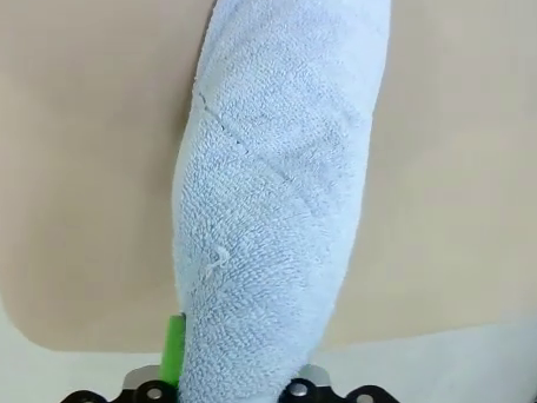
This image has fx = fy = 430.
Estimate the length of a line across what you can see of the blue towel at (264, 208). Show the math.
True size ≈ 6.4 cm
Edge pixels: (174, 194), (358, 224)
Size in pixels = √((358 - 174)² + (224 - 194)²) = 186 px
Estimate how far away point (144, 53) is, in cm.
22.5
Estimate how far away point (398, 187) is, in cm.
28.6
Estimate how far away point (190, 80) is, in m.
0.235
